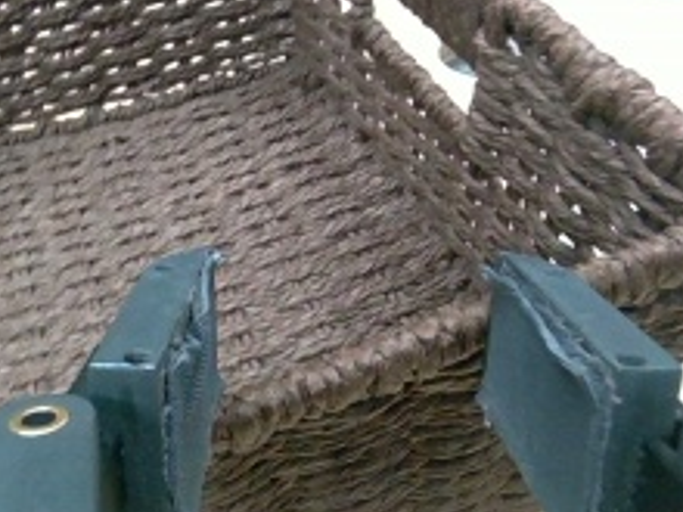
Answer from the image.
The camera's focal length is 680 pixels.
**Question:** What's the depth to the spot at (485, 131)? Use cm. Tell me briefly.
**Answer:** The camera is separated from the spot at (485, 131) by 23.7 centimetres.

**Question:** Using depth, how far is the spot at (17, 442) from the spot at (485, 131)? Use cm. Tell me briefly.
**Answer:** Between the spot at (17, 442) and the spot at (485, 131), the distance is 20.2 centimetres.

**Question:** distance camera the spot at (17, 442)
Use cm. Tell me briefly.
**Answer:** In camera coordinates, the spot at (17, 442) has a depth of 6.3 centimetres.

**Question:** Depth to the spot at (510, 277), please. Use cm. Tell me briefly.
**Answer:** The spot at (510, 277) is at a depth of 10.2 centimetres.

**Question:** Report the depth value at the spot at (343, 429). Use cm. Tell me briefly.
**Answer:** From the lens, the spot at (343, 429) is about 14.5 centimetres away.

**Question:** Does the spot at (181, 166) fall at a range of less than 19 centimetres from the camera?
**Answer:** No

